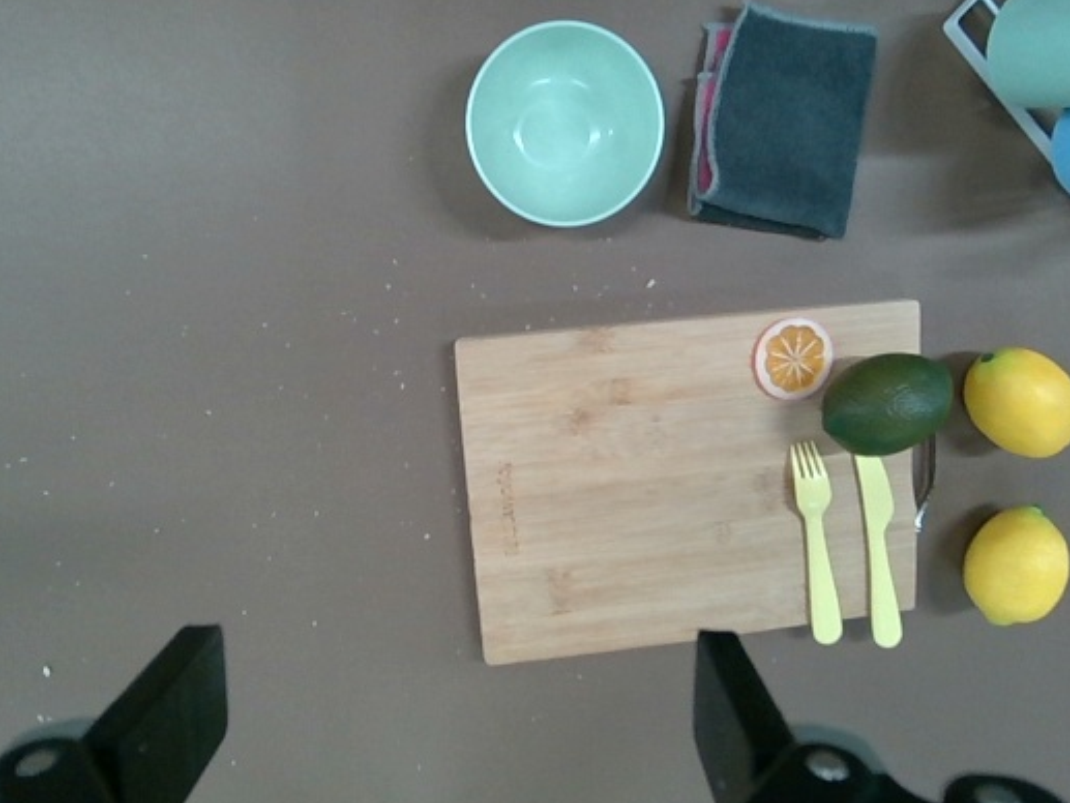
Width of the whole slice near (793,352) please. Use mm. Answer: about 56 millimeters
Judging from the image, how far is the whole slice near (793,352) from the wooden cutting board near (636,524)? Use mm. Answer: about 163 millimeters
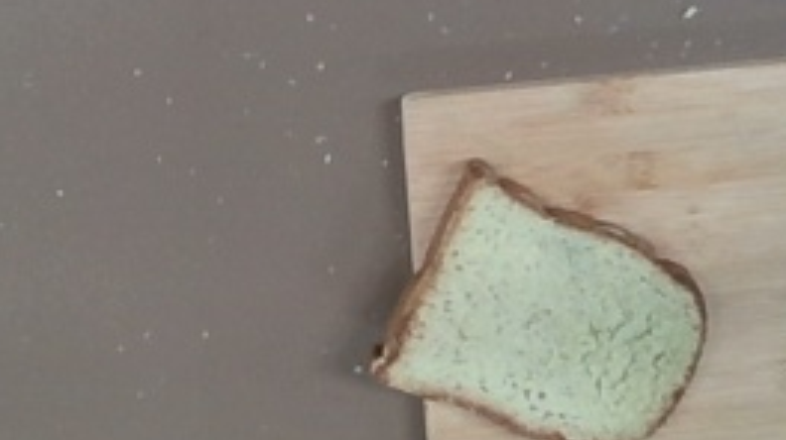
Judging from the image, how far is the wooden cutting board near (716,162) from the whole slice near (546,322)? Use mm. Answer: about 111 millimeters
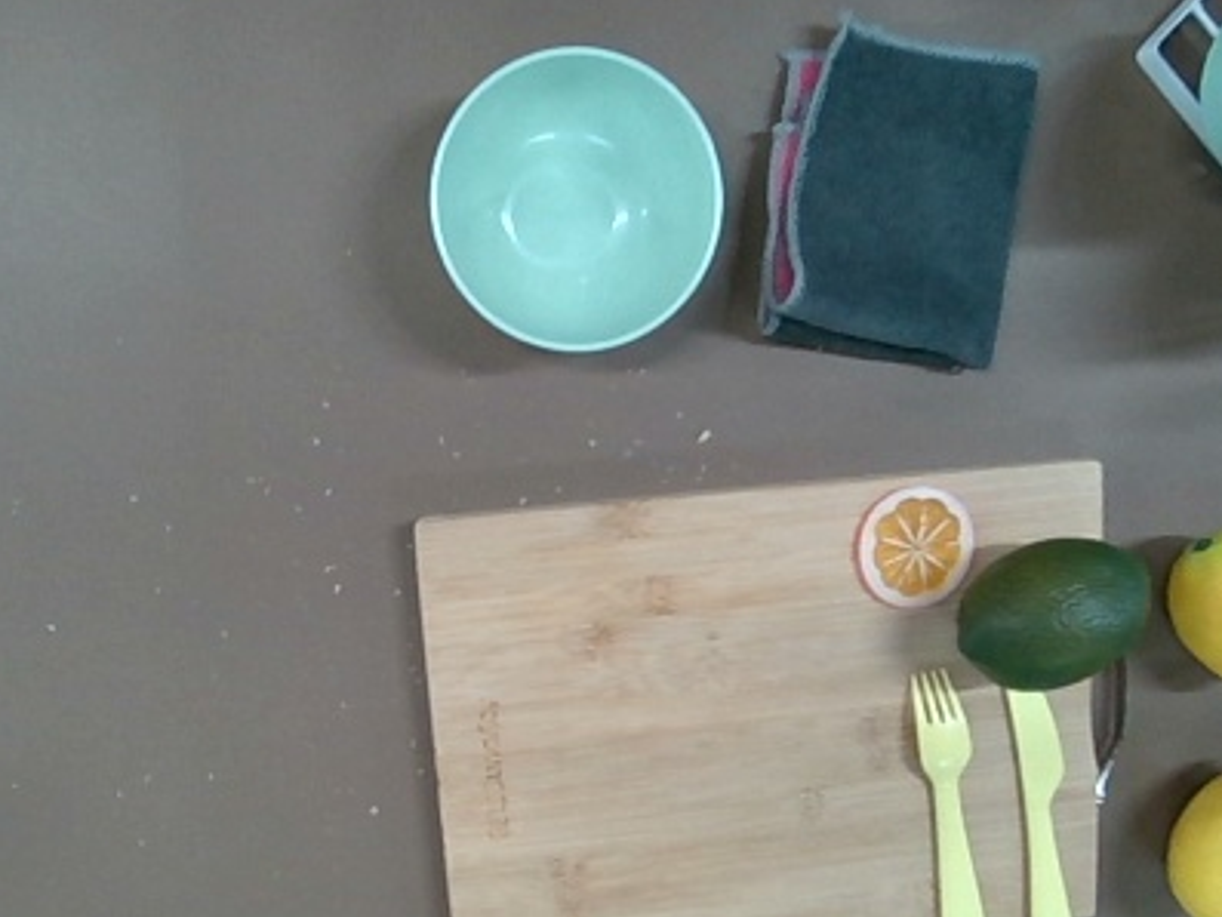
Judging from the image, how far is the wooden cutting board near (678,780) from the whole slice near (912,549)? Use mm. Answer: about 155 millimeters
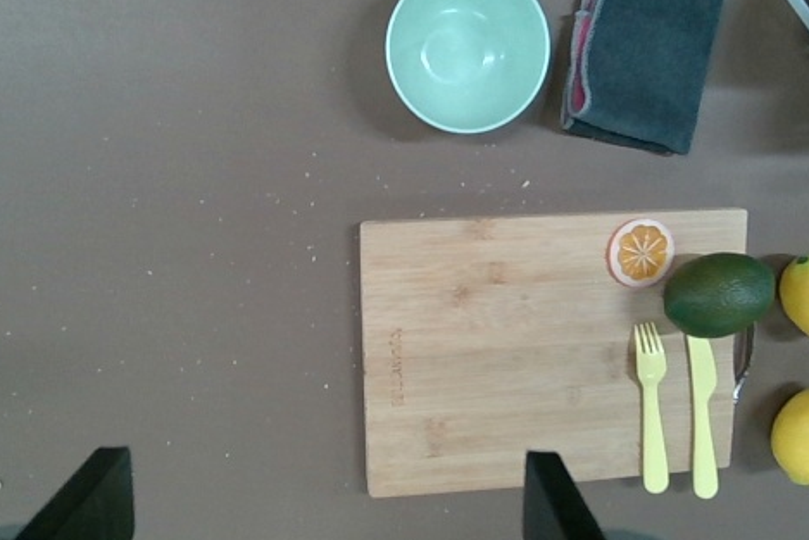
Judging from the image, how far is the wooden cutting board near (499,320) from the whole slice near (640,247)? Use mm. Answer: about 132 millimeters
